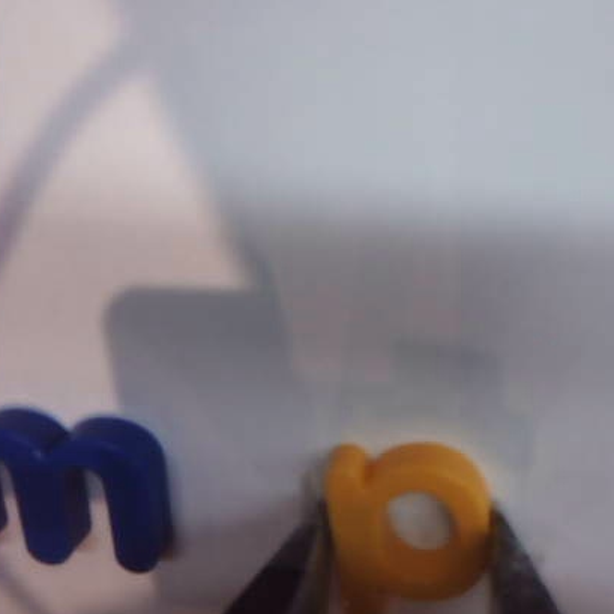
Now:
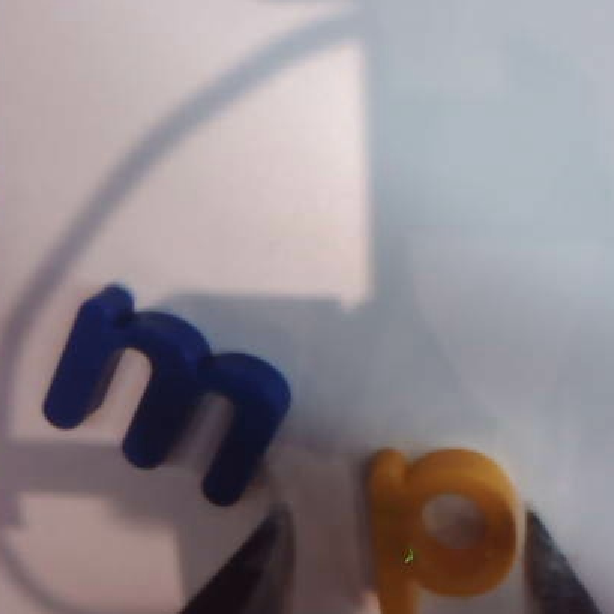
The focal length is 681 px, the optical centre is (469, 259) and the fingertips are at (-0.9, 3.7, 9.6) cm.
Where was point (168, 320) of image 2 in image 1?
[7, 414]
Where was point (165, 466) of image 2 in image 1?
[76, 553]
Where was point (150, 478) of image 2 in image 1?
[69, 567]
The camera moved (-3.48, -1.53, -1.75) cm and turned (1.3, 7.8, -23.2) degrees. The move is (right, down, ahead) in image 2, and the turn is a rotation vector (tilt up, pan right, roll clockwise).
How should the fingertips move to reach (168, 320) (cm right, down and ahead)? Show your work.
In image 1: (7, 414)
Lens distortion: small
With the camera's turn undone = (7, 414) rotated by (-1.3, -7.8, 23.2) degrees = (-174, 211)
Shift in x = -174 - 168 = -342 px
Pixels from centre = -174 - 469 = -643 px
Depth = (focal length · move right - pixels from centre · move ahead) / shift = (681 · (-3.48) - (-643) · (-1.75)) / (-342) = (-2369.88 - 1125.25) / (-342) = -3495.13 / (-342) = 10.2 cm
Right of the camera = (x - centre x) · depth / focal length = (168 - 469) · 10.2 / 681 = -4.5 cm
Down from the camera = (y - centre y) · depth / focal length = (320 - 259) · 10.2 / 681 = 0.9 cm
From the fingertips = (right, down, depth) - fingertips = (-4.5, 0.9, 10.2) - (-0.9, 3.7, 9.6) = (-3.6, -2.8, 0.6) cm
Between the fingers? no
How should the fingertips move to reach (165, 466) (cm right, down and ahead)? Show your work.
In image 1: (76, 553)
Lens distortion: small
With the camera's turn undone = (76, 553) rotated by (-1.3, -7.8, 23.2) degrees = (-162, 384)
Shift in x = -162 - 165 = -327 px
Pixels from centre = -162 - 469 = -631 px
Depth = (focal length · move right - pixels from centre · move ahead) / shift = (681 · (-3.48) - (-631) · (-1.75)) / (-327) = (-2369.88 - 1104.25) / (-327) = -3474.13 / (-327) = 10.6 cm
Right of the camera = (x - centre x) · depth / focal length = (165 - 469) · 10.6 / 681 = -4.7 cm
Down from the camera = (y - centre y) · depth / focal length = (466 - 259) · 10.6 / 681 = 3.2 cm
From the fingertips = (right, down, depth) - fingertips = (-4.7, 3.2, 10.6) - (-0.9, 3.7, 9.6) = (-3.8, -0.5, 1.0) cm
Between the fingers? maybe
